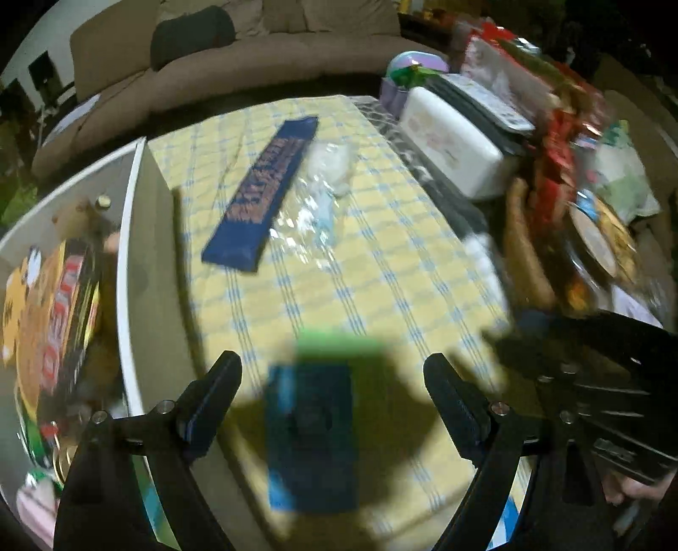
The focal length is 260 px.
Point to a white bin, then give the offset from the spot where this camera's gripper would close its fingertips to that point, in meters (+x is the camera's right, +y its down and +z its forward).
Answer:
(127,254), offset (-0.130, -0.051, -0.004)

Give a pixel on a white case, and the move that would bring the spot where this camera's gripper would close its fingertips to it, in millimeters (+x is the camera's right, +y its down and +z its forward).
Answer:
(454, 140), offset (154, -214, 141)

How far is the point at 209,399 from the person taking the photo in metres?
0.076

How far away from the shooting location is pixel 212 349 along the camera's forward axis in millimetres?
205

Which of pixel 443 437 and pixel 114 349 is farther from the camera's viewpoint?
pixel 443 437

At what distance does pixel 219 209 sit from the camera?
27.3 cm

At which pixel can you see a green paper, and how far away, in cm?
(339, 343), 21.8 cm

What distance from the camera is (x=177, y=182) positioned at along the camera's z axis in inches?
11.46

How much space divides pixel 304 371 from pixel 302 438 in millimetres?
57

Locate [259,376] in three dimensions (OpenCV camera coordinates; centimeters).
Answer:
(-6.1, 7.9, 19.9)

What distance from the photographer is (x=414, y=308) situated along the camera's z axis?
0.237 meters

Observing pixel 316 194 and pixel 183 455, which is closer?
pixel 183 455

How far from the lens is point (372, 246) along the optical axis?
0.867ft

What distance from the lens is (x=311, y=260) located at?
252mm

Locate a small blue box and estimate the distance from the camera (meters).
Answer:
(312, 437), 0.179 meters

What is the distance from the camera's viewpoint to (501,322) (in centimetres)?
23.2

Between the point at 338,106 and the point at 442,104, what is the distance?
0.205m

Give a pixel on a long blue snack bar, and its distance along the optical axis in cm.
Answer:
(265, 191), 27.1 cm

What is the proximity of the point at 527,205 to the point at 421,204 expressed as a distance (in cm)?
14.4

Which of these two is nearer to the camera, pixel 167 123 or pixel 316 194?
pixel 316 194

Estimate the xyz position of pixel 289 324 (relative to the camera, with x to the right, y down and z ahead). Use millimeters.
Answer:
(-38, 37, 222)

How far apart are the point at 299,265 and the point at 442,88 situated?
316 millimetres

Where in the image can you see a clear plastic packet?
[322,199]
